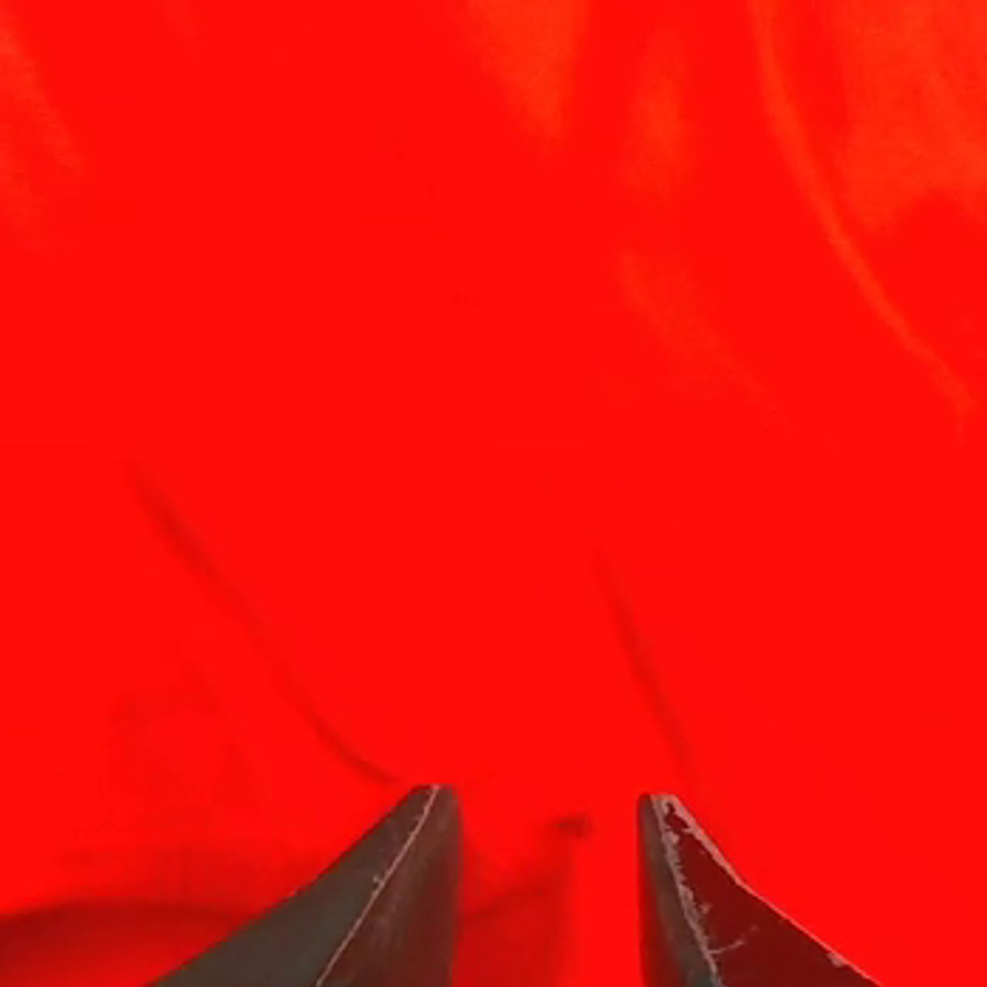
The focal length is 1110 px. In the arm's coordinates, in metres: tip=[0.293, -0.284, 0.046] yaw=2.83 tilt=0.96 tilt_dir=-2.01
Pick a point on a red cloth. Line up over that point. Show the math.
Red cloth: pixel (623, 349)
Going straight down, the gripper lands at: (524, 808)
Error right in the picture ≈ 0.017 m
Error up in the picture ≈ 0.076 m
Picture right, in the arm's axes = (cos(yaw), sin(yaw)) = (cos(2.83), sin(2.83)) = (-0.952, 0.307)
Picture up, in the arm's axes = (-sin(yaw), cos(yaw)) = (-0.307, -0.952)
Move = error right × picture right + error up × picture up = 0.017 × (-0.952, 0.307) + 0.076 × (-0.307, -0.952) = (-0.040, -0.067) m
New position = tip + move = (0.293, -0.284) + (-0.040, -0.067) = (0.253, -0.351) m
Distance to move = √((-0.040)² + (-0.067)²) = 0.078 m
Lined up to begin with (within 0.02 m)? 0.078 ≥ 0.02, so no
